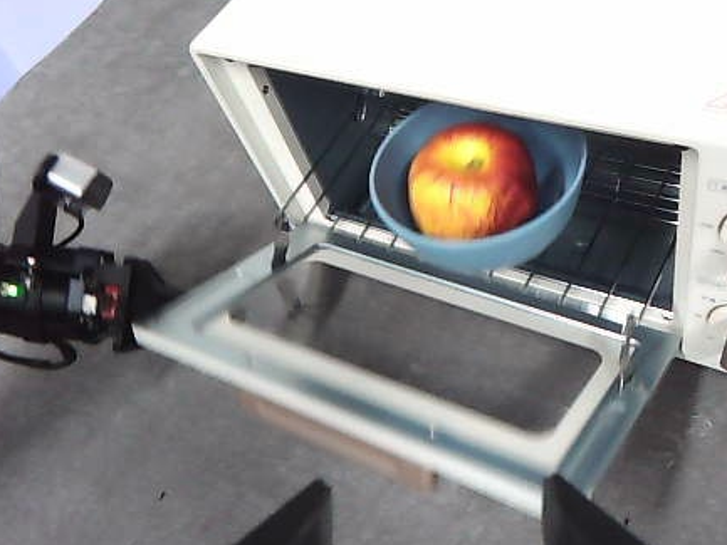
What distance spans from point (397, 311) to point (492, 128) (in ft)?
0.629

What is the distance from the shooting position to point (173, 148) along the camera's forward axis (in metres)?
0.755

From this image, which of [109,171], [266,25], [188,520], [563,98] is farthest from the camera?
[109,171]

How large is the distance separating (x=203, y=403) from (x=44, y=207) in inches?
6.65

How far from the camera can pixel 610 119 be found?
329 mm

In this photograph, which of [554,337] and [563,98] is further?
[554,337]

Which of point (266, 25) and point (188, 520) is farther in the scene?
point (188, 520)

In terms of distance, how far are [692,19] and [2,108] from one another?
76.1cm

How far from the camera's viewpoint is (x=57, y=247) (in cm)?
49.9

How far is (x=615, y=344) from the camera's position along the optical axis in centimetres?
44.5

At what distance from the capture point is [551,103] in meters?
0.345

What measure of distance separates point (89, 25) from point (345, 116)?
22.01 inches

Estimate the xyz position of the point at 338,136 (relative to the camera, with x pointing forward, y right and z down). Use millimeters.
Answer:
(515, -16, -90)

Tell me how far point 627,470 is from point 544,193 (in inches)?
6.88

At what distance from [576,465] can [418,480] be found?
127 mm

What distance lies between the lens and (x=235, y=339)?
47.2cm

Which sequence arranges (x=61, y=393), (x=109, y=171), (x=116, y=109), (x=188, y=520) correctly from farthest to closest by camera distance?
(x=116, y=109) → (x=109, y=171) → (x=61, y=393) → (x=188, y=520)

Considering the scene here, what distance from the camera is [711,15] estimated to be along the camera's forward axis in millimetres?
351

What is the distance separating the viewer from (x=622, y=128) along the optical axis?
327mm

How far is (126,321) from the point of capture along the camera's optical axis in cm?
49.9

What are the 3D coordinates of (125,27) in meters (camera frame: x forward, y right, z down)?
(0.920, -0.270, -0.279)

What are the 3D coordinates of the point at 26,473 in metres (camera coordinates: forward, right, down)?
(0.561, -0.240, 0.145)

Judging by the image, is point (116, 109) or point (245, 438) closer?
point (245, 438)
